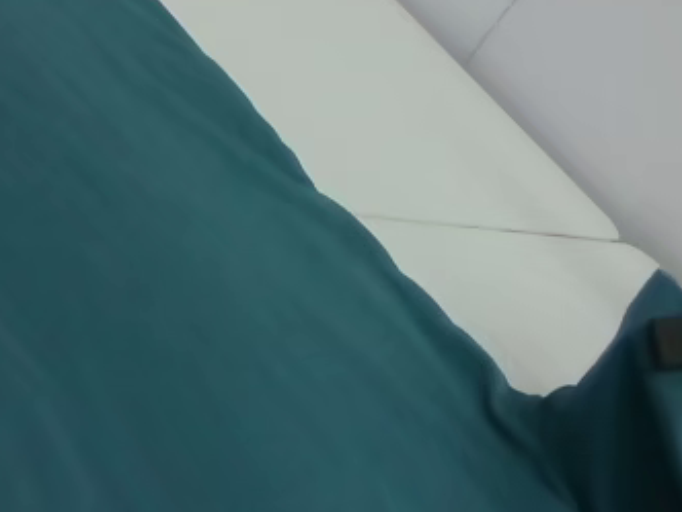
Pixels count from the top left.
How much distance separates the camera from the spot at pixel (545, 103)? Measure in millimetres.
947
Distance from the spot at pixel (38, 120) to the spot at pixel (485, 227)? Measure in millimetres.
314
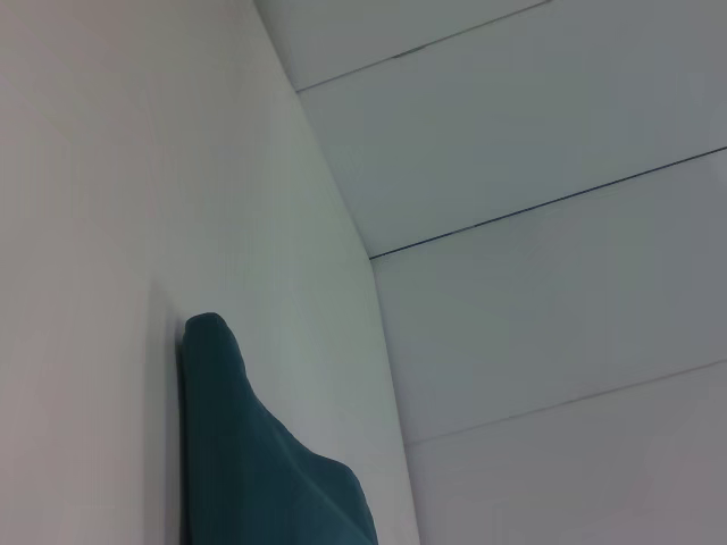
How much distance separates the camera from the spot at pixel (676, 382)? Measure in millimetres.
945
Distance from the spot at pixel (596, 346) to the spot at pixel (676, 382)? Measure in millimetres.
115
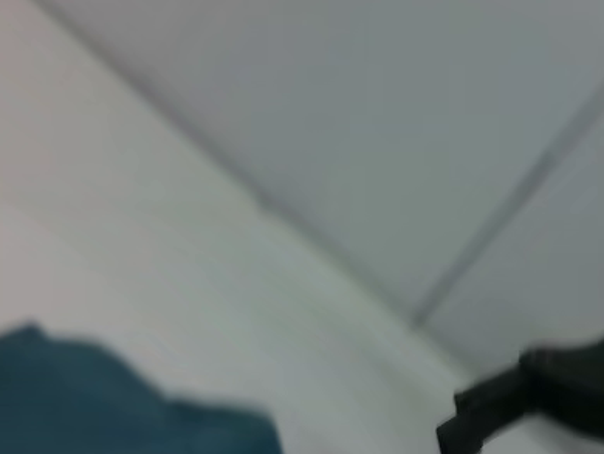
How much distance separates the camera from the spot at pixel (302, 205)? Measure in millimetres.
907
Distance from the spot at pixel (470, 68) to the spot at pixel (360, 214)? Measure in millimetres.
167
